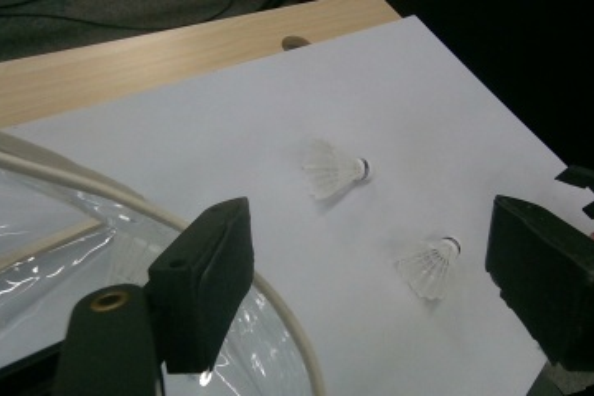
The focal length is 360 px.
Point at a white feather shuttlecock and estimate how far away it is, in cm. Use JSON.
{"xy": [335, 169], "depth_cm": 39.7}
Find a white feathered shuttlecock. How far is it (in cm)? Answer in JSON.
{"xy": [426, 268], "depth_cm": 40.1}
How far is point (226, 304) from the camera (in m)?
0.084
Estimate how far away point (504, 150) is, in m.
0.541
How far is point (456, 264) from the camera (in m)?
0.416
